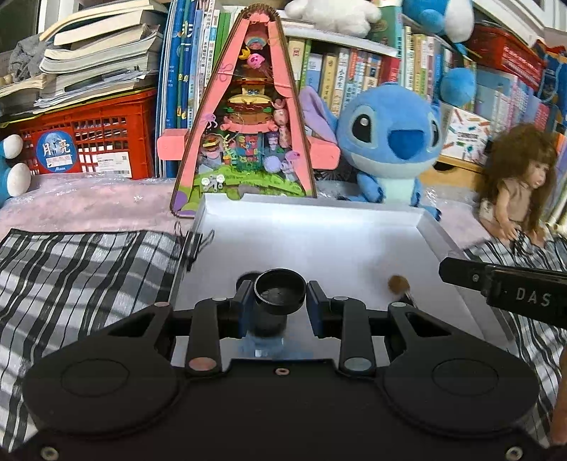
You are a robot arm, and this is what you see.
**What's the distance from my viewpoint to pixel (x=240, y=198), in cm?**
30.5

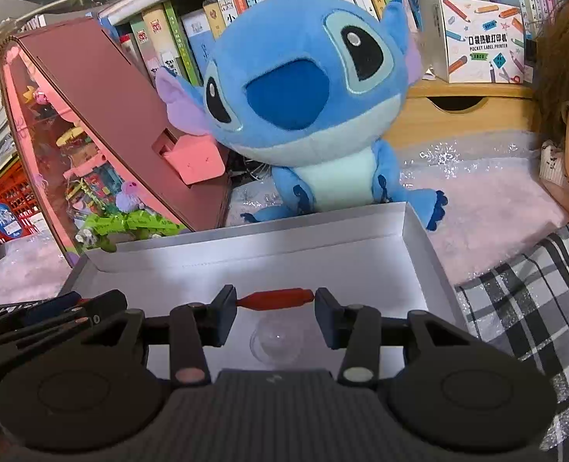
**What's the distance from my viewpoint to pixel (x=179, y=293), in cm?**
21.1

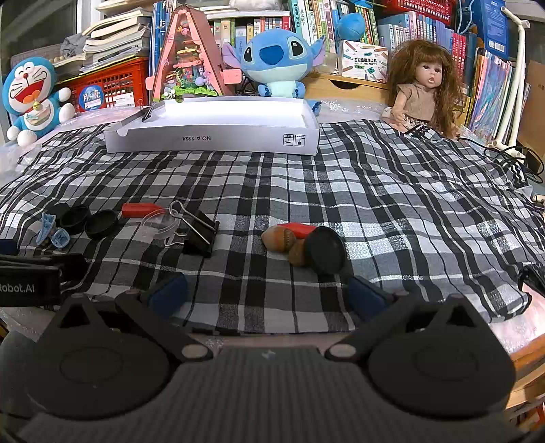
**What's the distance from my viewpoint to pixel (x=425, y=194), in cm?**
24.1

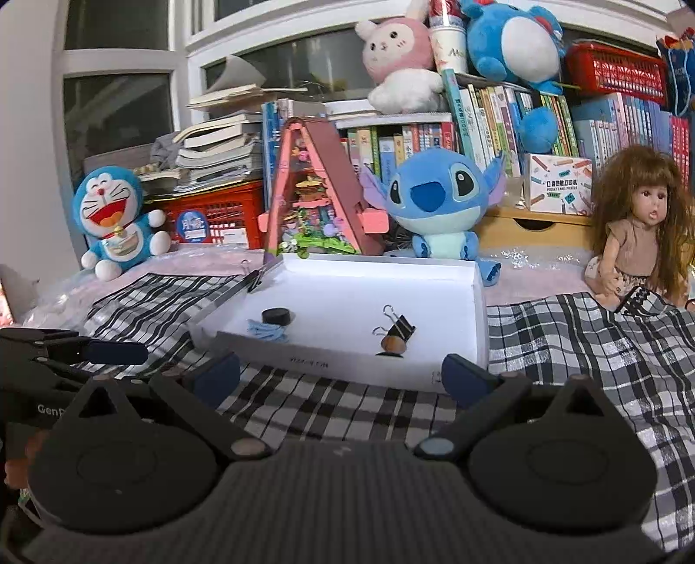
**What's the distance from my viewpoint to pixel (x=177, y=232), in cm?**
70.2

